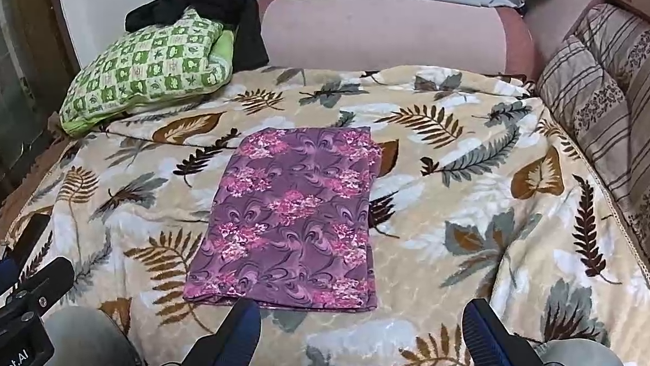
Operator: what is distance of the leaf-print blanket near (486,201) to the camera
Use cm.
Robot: 46.2 cm
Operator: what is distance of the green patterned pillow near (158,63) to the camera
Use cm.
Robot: 60.5 cm
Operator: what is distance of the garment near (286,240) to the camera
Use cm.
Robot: 40.0 cm
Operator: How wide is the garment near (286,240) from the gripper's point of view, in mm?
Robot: 214 mm
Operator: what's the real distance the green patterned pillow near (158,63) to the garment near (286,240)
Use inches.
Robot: 22.4 in
